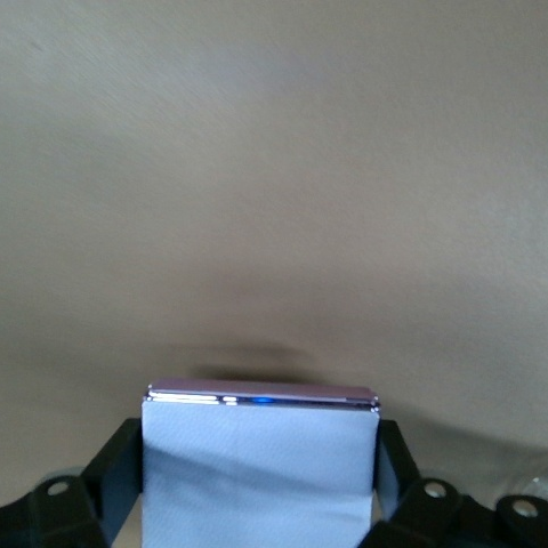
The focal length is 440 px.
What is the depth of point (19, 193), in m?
0.162
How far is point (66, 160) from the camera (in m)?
0.160
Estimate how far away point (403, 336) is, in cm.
17.7
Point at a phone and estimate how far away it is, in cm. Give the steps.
Location: (254, 462)
Edge pixels: (144, 463), (373, 463)
Span in the image = 373 - 144 = 229 px
Real span: about 7.1 cm
Distance from the camera = focal length * real span / span in the image = 440 * 7.1 / 229 = 13.6 cm
